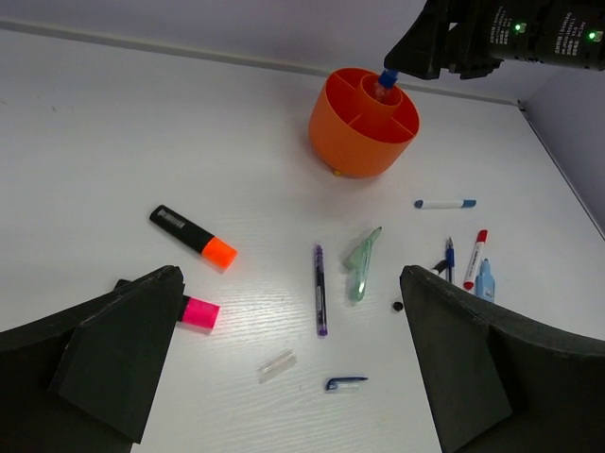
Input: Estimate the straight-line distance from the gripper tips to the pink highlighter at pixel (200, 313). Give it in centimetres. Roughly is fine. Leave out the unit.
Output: 25
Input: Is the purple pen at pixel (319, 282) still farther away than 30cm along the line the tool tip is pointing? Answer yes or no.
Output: no
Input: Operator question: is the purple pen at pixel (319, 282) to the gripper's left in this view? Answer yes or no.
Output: no
